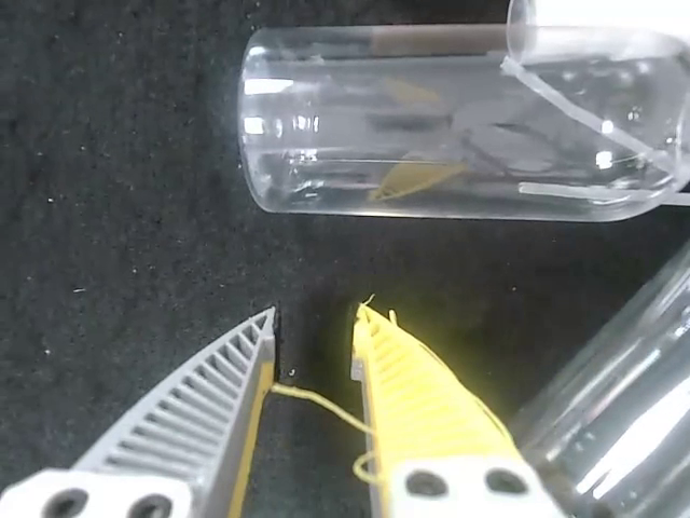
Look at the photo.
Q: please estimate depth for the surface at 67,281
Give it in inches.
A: Roughly 5.8 in.
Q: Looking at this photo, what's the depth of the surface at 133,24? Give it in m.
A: Approximately 0.151 m.
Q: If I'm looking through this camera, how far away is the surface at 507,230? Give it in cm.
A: It's about 13.2 cm away.
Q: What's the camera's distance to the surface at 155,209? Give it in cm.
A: About 14.5 cm.
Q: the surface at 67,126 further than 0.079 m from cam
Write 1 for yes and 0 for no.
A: 1
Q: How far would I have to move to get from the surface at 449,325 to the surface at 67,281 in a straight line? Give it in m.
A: They're about 0.112 m apart.
